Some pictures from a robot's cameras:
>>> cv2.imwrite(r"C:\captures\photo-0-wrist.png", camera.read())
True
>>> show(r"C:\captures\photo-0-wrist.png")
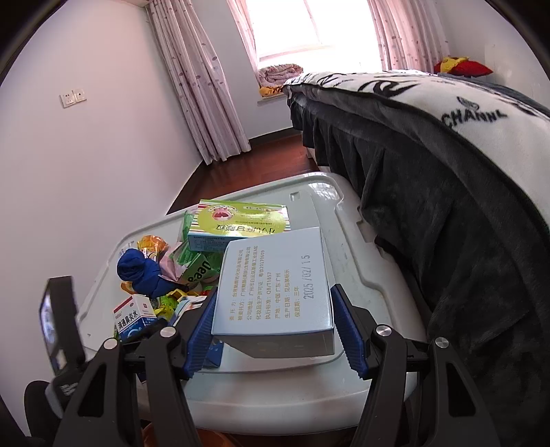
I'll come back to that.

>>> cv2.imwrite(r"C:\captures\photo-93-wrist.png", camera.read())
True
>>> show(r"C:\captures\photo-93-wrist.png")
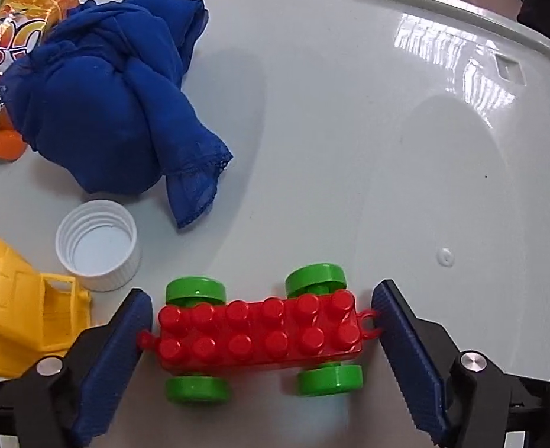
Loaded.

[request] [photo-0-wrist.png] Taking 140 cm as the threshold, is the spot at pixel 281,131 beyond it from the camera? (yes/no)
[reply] Yes
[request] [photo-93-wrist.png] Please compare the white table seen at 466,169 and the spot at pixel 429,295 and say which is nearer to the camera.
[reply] The spot at pixel 429,295
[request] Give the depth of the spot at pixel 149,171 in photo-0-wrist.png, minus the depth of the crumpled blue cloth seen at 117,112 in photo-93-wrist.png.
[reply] 97.4 cm
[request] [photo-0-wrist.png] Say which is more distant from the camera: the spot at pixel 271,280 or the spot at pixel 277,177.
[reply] The spot at pixel 277,177
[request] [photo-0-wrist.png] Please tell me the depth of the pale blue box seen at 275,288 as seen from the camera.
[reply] 10.2 cm
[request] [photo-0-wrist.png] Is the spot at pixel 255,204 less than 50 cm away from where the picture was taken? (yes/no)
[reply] Yes
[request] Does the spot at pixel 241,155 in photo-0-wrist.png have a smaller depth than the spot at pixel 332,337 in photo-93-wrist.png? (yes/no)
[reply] No
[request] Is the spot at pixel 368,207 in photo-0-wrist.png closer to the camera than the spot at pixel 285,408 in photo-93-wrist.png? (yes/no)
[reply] No
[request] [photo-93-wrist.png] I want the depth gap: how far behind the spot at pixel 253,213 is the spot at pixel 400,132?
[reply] 2.1 cm
